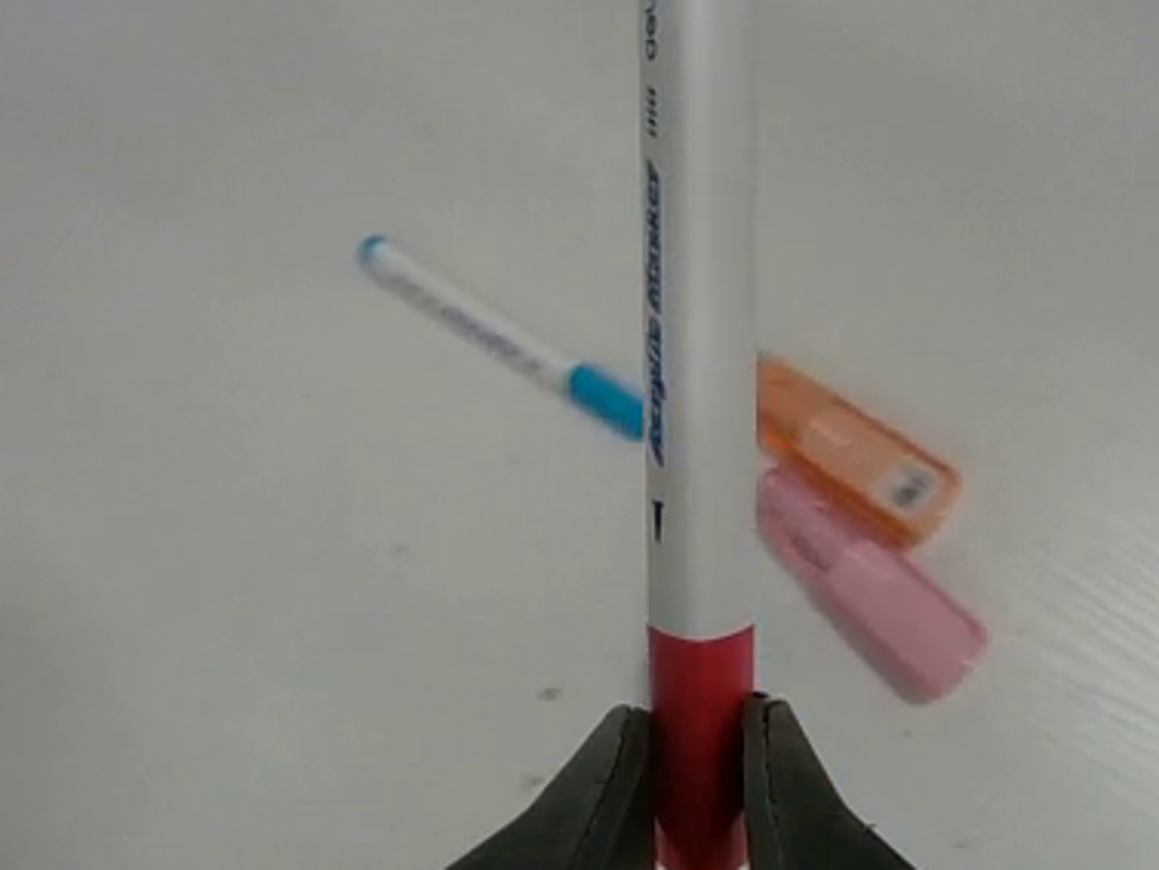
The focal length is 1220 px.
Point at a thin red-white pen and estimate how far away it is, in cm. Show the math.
Pixel: (711, 29)
Edge pixels: (647, 351), (754, 351)
Apparent size = 754 - 647 = 107 px
True size ≈ 1.2 cm
Distance = focal length × true size / apparent size = 1220 × 1.2 / 107 = 13.7 cm
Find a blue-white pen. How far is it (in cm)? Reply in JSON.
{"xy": [588, 382], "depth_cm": 38.4}
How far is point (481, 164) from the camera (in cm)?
41.9
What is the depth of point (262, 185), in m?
0.43
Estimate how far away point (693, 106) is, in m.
0.13
